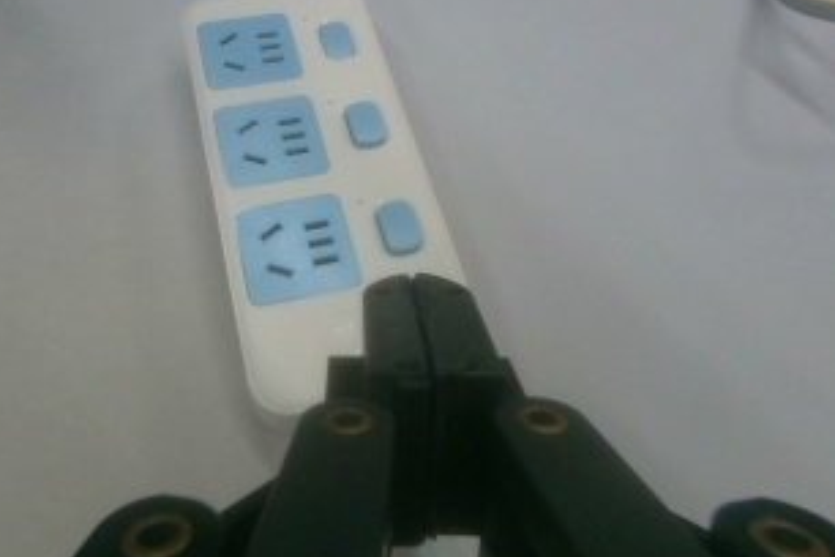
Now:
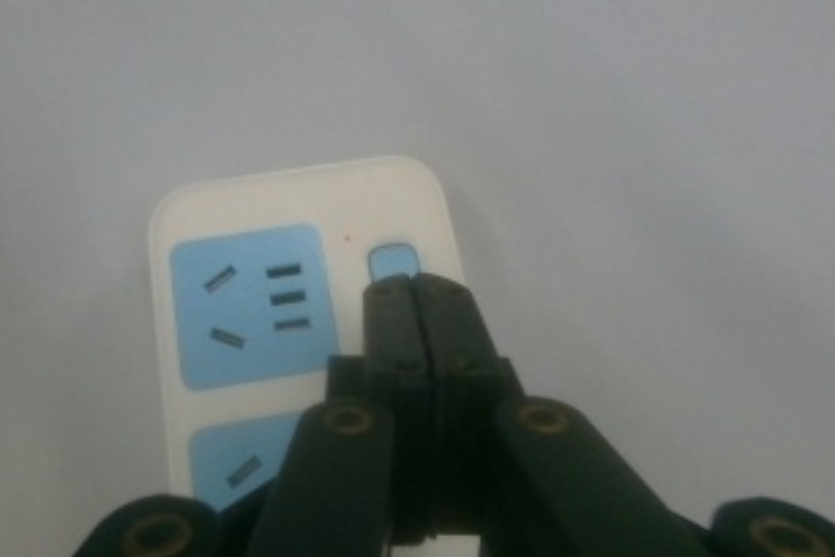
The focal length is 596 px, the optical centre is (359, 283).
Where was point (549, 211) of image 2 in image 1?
[440, 39]
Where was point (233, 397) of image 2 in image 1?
[239, 94]
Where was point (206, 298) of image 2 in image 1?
[220, 48]
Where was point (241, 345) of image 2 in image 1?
[243, 69]
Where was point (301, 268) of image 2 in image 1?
[278, 33]
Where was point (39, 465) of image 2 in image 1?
[107, 183]
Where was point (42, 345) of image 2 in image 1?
[106, 118]
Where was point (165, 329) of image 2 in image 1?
[195, 63]
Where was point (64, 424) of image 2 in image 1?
[123, 160]
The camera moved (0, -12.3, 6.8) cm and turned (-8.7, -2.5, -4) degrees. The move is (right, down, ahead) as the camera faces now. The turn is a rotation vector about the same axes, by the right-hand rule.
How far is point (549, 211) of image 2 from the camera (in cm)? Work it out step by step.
In image 1: (440, 39)
Lens distortion: small
Without the rotation = (440, 39) rotated by (8.7, 2.5, 4) degrees = (496, -69)
Disparity in y = -69 - 211 = -280 px
Pixels from centre = -69 - 283 = -352 px
Depth = (focal length * move down - pixels from centre * move ahead) / disparity = (596 * (-12.3) - (-352) * 6.8) / (-280) = (-7330.8 - (-2393.6)) / (-280) = -4937.2 / (-280) = 17.6 cm
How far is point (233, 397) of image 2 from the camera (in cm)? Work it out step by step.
In image 1: (239, 94)
Lens distortion: small
Without the rotation = (239, 94) rotated by (8.7, 2.5, 4) degrees = (277, -17)
Disparity in y = -17 - 397 = -414 px
Pixels from centre = -17 - 283 = -300 px
Depth = (focal length * move down - pixels from centre * move ahead) / disparity = (596 * (-12.3) - (-300) * 6.8) / (-414) = (-7330.8 - (-2040)) / (-414) = -5290.8 / (-414) = 12.8 cm
